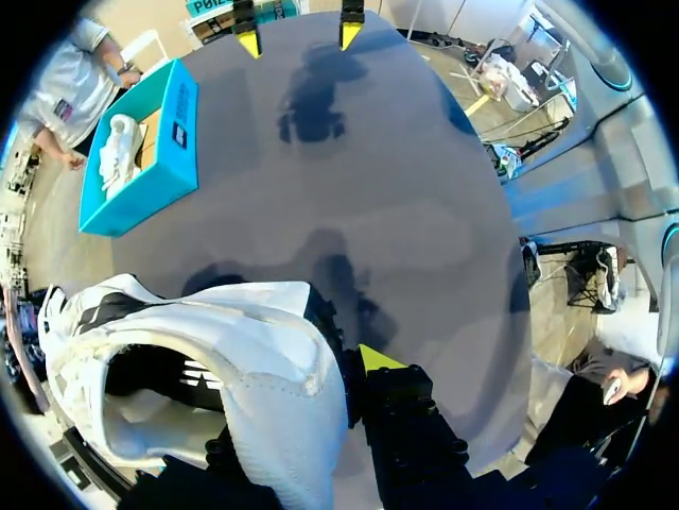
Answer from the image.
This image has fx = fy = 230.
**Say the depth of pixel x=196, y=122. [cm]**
38.8

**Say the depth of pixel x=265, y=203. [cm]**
38.2

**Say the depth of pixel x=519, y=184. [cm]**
59.7

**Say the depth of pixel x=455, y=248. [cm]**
38.7

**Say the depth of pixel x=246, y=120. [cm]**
39.1

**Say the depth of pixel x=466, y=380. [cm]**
37.3

